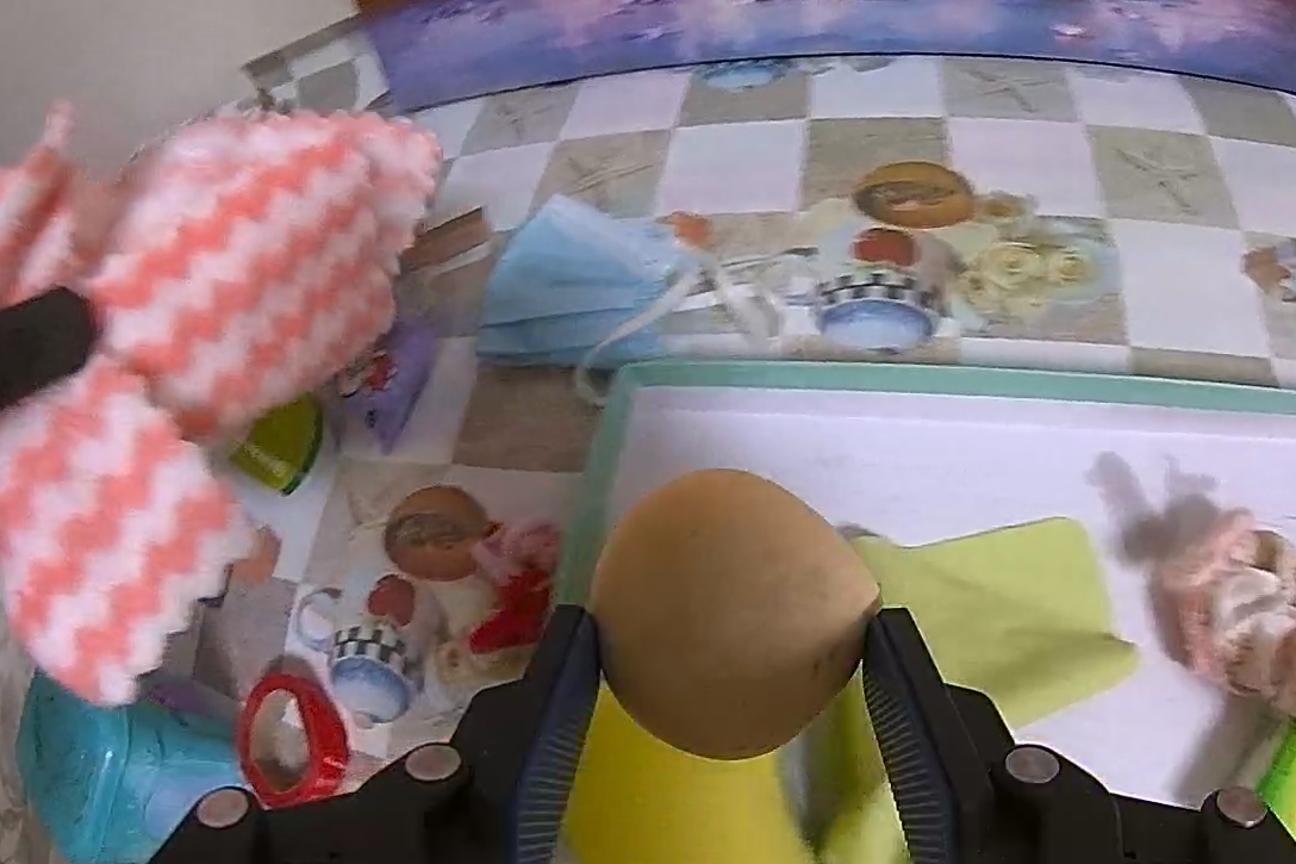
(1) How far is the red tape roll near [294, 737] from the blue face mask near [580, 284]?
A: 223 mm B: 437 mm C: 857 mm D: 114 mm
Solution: A
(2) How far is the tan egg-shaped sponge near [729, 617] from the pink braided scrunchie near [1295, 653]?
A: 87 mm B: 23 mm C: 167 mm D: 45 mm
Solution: C
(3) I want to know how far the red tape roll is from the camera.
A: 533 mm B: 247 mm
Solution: B
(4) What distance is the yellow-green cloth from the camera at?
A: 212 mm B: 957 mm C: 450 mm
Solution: A
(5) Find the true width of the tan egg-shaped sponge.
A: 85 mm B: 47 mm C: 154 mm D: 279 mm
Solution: B
